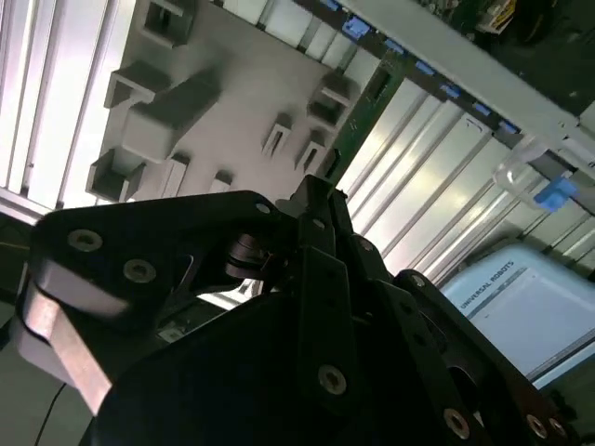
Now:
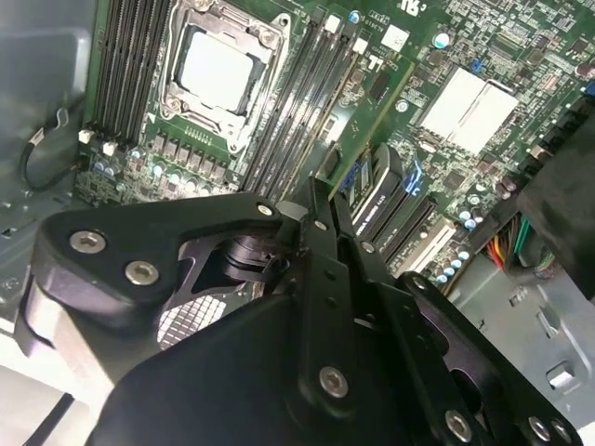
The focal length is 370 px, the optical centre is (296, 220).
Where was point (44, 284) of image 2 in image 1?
on the gripper
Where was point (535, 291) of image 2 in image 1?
out of view
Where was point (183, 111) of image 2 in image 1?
out of view
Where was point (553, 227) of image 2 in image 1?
out of view
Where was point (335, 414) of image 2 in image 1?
on the gripper
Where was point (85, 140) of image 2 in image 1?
out of view
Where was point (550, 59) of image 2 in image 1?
out of view
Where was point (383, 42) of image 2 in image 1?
out of view
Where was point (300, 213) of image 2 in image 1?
moved
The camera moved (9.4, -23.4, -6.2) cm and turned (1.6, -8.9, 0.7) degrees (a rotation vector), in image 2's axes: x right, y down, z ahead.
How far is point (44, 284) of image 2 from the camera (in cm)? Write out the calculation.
In image 1: it moves with the camera, so can't triangulate
Depth by eye: about 6.9 cm
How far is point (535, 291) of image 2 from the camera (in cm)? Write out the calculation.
In image 1: out of view, so can't triangulate
Depth by eye: about 22.3 cm
